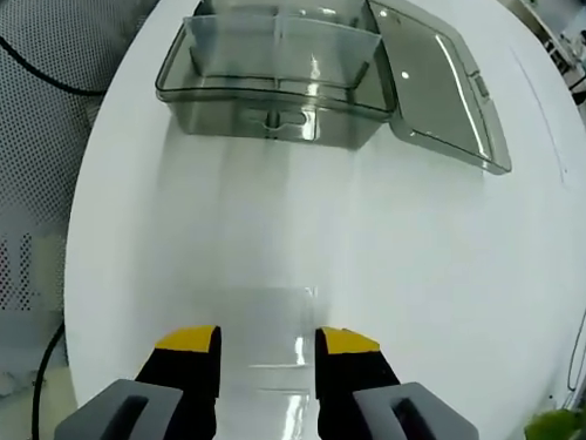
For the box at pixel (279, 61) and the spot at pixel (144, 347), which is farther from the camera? the box at pixel (279, 61)
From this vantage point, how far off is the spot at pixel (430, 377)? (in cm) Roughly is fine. about 13 cm
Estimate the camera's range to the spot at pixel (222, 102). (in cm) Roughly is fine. about 10 cm
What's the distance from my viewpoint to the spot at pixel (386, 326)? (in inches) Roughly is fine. about 5 in
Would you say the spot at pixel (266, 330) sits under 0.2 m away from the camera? yes
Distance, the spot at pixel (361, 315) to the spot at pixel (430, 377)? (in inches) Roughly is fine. about 3 in
